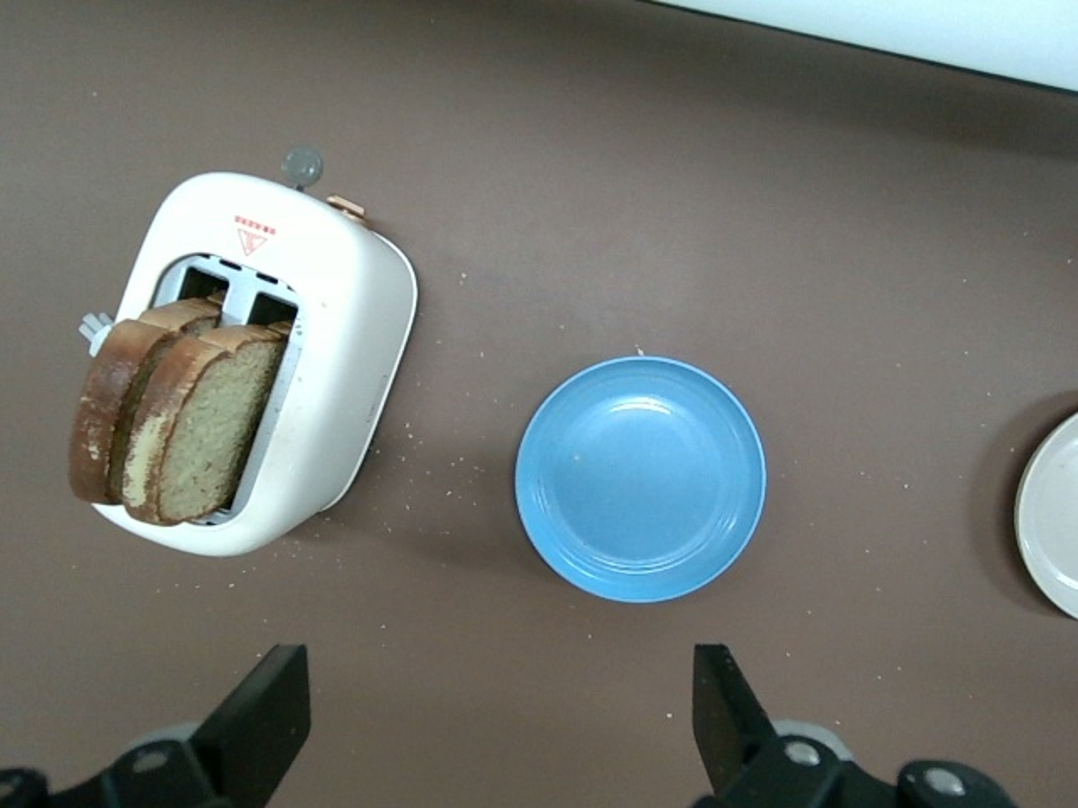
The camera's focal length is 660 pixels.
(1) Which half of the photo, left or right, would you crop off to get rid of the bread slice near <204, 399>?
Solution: Left
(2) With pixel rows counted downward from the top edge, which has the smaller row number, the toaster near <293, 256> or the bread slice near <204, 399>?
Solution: The toaster
